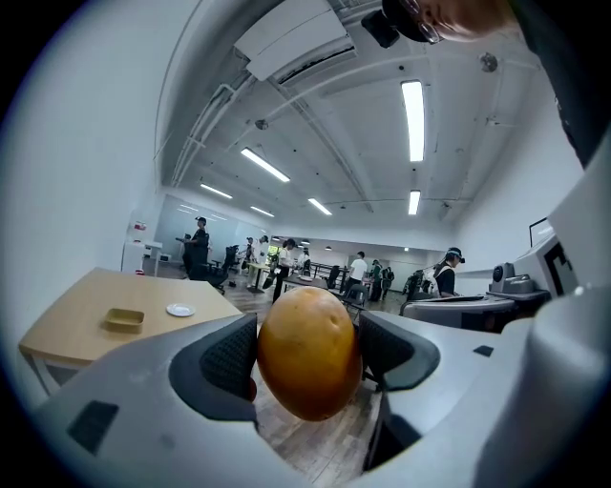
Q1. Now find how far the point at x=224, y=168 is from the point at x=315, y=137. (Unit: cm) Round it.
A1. 336 centimeters.

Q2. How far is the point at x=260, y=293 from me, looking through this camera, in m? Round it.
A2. 3.56 meters.

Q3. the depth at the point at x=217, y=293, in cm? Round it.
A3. 99 centimeters.

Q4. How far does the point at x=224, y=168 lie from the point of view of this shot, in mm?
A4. 4095 millimeters.

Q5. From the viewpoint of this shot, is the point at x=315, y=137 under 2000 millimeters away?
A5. No.

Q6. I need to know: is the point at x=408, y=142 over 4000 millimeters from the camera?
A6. No.

